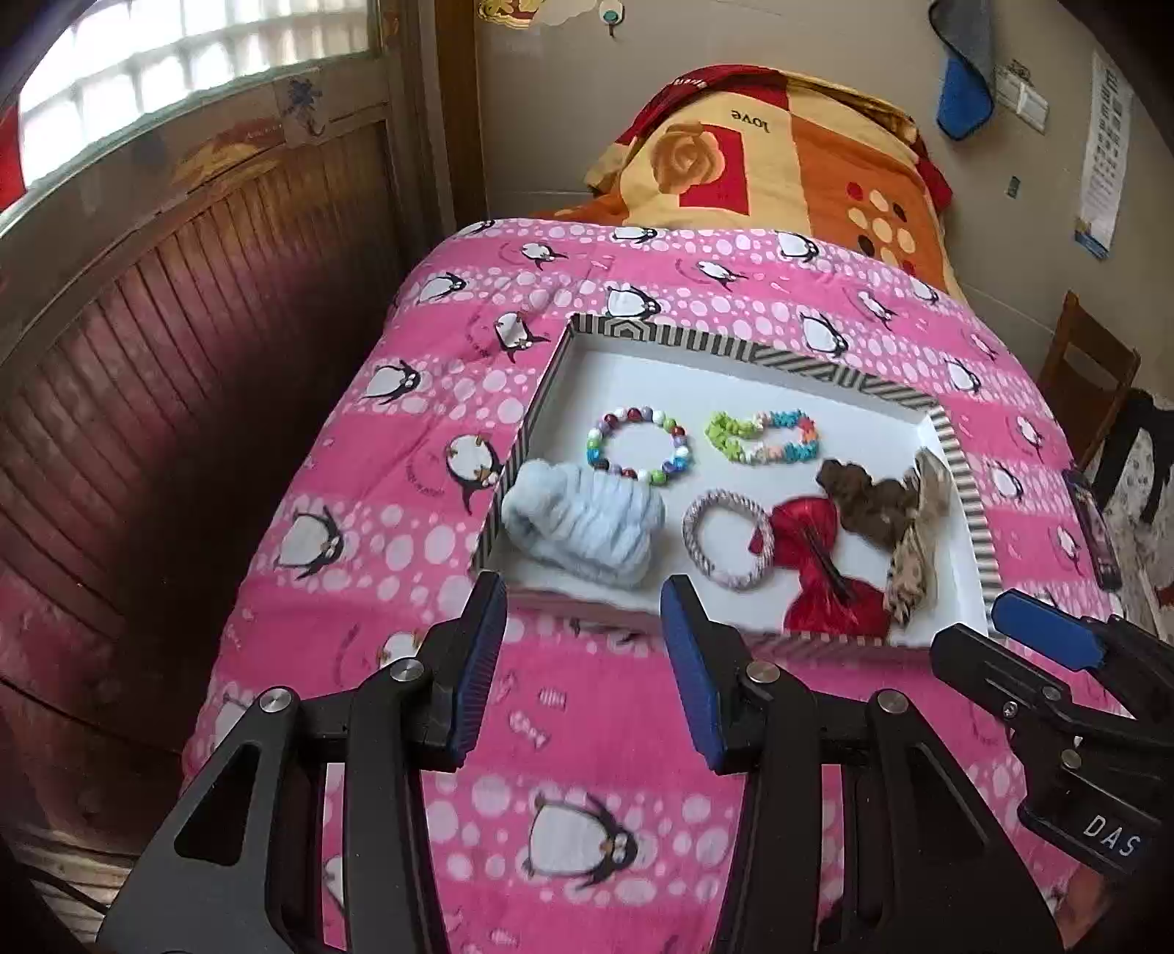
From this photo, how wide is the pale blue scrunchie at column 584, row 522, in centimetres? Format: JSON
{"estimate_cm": 7.9}

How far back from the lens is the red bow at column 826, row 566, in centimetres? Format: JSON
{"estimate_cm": 22.7}

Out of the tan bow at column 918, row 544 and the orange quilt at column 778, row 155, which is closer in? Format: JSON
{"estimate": "tan bow"}

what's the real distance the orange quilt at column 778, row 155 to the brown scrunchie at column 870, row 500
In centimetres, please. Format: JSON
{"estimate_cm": 50.0}

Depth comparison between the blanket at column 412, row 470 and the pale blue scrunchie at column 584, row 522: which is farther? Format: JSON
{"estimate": "blanket"}

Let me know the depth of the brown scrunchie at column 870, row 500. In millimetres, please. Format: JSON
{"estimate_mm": 255}

